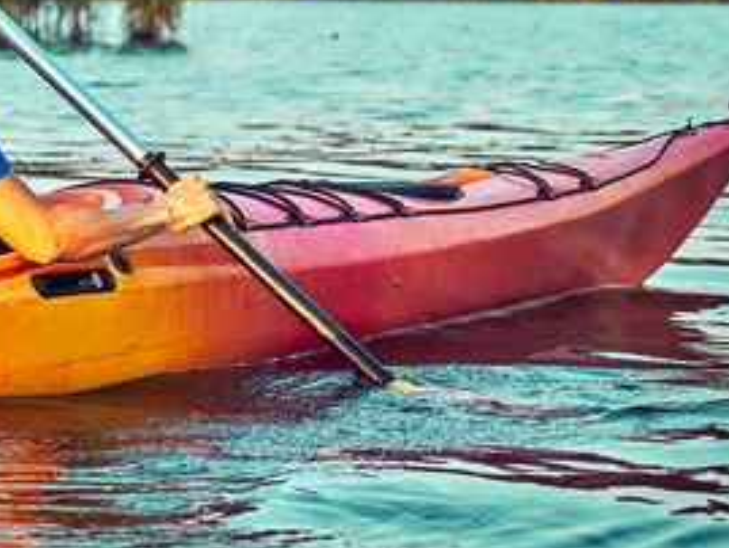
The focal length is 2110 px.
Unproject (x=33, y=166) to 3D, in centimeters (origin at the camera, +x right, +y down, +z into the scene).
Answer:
(-170, -55, 1081)

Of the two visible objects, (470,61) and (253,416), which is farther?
(470,61)

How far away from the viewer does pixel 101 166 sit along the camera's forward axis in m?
10.9

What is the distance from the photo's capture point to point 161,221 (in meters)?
4.82

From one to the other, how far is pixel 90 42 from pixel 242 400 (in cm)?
2011

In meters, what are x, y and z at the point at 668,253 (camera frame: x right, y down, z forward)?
(1.07, -0.07, 7.49)

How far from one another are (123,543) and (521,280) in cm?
311

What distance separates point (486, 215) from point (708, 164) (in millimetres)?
1184

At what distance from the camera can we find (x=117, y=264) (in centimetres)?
547

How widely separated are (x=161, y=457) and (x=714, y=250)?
161 inches

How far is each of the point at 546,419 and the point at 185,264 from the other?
1.16 metres

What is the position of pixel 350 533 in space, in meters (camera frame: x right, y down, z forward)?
(-0.03, 0.49, 3.97)

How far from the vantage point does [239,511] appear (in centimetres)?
413

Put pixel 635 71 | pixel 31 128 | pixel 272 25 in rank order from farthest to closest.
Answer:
pixel 272 25
pixel 635 71
pixel 31 128

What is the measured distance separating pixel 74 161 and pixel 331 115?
13.3 feet

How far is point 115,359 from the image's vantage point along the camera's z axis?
5449 millimetres

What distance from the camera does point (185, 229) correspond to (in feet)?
17.5

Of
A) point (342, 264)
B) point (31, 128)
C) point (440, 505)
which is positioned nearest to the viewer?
point (440, 505)

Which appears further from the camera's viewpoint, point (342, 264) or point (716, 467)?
point (342, 264)

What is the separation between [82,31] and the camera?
24.8m

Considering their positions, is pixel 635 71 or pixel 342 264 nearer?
pixel 342 264

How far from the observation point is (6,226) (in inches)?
175

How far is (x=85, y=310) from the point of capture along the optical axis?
210 inches
